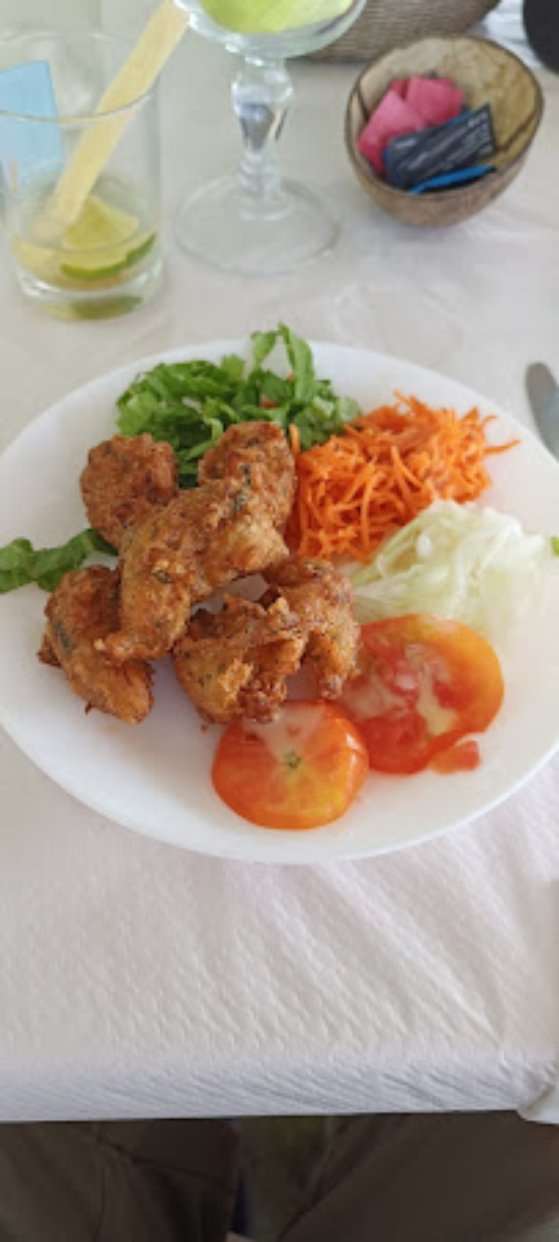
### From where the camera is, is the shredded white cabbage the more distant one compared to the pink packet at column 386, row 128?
No

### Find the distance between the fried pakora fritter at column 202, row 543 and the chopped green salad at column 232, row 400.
About 5.1 inches

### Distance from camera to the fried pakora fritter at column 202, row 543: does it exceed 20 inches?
Yes

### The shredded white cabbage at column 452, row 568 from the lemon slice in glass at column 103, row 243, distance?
About 11.3 inches

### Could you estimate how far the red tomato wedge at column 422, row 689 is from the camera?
About 29.7 inches

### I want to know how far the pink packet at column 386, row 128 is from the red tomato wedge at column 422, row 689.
About 15.5 inches

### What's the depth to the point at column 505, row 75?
About 39.6 inches

